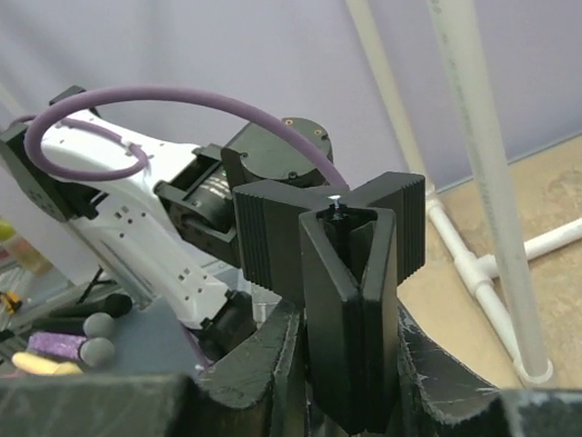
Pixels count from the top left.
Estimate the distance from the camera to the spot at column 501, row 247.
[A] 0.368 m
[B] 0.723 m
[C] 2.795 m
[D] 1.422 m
[A]
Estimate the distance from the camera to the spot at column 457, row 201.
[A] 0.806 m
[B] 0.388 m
[A]
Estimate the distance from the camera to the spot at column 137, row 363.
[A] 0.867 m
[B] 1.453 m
[A]
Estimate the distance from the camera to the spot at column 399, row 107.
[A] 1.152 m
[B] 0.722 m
[B]
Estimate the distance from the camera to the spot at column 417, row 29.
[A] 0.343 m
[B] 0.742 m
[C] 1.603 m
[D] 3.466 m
[B]
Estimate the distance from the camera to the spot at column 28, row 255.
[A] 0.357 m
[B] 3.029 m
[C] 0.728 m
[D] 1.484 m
[D]
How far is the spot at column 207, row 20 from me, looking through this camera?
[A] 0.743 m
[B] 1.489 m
[A]
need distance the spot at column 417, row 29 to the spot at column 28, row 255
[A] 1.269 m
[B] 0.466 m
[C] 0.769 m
[A]
